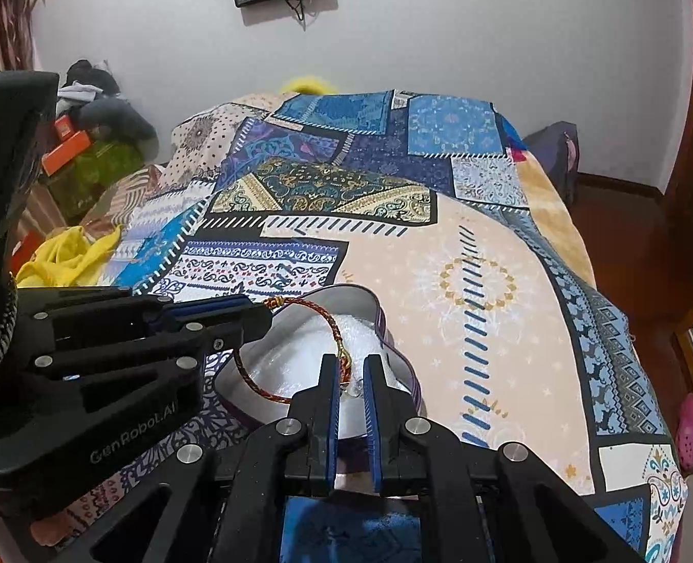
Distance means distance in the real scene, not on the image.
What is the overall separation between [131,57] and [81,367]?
187.2 centimetres

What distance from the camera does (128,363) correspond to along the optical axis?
81mm

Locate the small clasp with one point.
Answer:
(344, 359)

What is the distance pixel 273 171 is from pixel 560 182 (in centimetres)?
122.6

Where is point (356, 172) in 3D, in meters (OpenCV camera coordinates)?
(0.012, -0.125, 0.349)

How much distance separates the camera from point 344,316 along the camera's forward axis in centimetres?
18.7

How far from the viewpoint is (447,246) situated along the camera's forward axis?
0.241 m

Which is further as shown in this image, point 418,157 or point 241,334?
point 418,157

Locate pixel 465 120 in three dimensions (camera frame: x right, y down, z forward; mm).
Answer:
(248, -338, 567)

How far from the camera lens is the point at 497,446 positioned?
0.397ft

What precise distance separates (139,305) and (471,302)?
0.620ft

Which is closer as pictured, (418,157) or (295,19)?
(418,157)

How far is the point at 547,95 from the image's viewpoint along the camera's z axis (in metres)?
1.047

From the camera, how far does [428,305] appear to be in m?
0.201

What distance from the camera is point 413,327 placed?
190 millimetres

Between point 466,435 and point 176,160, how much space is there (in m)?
0.701

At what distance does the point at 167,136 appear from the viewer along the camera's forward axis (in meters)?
1.425

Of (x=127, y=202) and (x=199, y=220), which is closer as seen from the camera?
(x=199, y=220)
